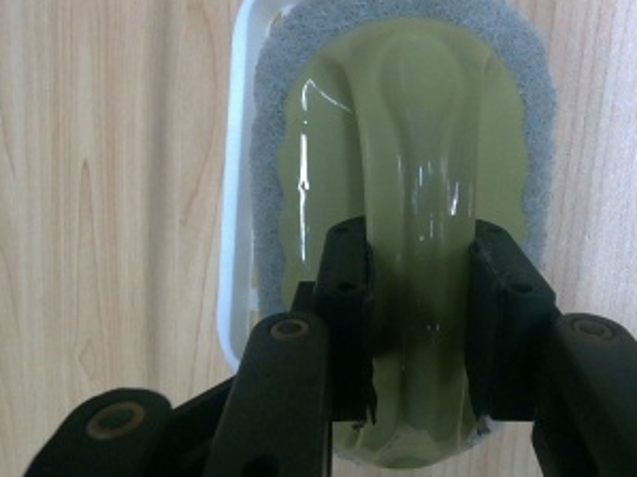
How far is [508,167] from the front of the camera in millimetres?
110

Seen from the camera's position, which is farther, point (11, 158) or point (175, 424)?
point (11, 158)

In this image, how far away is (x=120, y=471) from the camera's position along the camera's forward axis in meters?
0.05

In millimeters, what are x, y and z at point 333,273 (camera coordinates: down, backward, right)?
(6, -84, 3)

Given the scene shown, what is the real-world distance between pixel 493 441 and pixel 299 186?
14.1 cm

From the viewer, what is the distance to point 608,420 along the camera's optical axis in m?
0.05

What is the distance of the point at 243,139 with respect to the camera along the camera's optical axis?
0.635 ft

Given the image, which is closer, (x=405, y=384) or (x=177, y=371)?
(x=405, y=384)

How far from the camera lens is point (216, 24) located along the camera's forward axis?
20.4cm

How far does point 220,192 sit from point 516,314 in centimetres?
16.2

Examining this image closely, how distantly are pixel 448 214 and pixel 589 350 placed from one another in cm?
3.7

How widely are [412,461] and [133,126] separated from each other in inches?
7.60

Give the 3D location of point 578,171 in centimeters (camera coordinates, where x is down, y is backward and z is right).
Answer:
(-2.4, -15.8, 9.4)

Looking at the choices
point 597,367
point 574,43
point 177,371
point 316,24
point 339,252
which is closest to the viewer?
point 597,367

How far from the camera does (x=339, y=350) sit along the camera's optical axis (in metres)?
0.08

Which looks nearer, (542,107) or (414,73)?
(414,73)

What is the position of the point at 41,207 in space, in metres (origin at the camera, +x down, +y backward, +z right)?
(-0.016, -0.252, -0.140)

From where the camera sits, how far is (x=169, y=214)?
0.22 m

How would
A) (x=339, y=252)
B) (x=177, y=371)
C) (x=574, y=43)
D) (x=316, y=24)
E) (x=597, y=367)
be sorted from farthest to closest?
(x=177, y=371), (x=574, y=43), (x=316, y=24), (x=339, y=252), (x=597, y=367)

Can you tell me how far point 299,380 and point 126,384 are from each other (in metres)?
0.22

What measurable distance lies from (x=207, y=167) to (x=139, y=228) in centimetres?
4.9

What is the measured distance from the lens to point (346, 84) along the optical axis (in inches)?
3.96

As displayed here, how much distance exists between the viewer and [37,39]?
239mm
